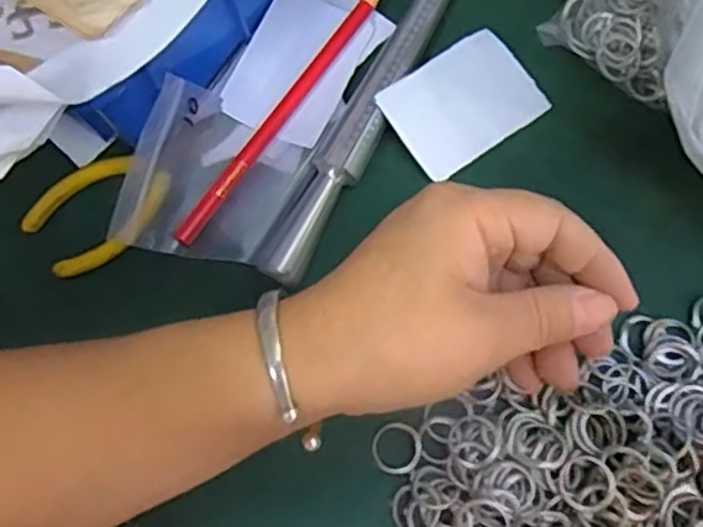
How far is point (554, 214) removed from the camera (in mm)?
238

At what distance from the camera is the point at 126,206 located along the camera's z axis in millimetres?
337

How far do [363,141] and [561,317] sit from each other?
0.471 feet

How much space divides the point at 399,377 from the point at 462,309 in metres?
0.029

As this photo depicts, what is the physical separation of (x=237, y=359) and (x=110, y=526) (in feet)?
0.316

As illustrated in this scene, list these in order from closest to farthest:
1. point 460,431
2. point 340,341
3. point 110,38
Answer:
point 340,341
point 110,38
point 460,431

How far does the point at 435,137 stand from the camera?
34.6cm

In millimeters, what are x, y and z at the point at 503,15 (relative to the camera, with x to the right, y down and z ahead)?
(79, -129, 364)

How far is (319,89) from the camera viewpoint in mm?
358

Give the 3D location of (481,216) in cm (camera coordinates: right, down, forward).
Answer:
(4.2, -1.5, 22.9)

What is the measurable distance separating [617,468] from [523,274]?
101mm

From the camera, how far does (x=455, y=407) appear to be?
322mm

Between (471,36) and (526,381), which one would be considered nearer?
(526,381)

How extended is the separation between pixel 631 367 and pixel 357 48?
205 millimetres

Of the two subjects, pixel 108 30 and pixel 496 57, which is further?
pixel 496 57

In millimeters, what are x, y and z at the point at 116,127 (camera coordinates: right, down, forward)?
(-117, -68, 359)

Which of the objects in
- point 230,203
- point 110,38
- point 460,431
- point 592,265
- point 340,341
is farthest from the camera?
point 230,203

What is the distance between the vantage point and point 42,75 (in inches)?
10.41

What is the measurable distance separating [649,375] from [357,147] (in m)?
0.169

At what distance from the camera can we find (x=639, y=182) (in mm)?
362

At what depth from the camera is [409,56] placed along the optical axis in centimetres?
35.2

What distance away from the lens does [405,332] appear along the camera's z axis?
8.68 inches

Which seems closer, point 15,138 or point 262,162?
point 15,138
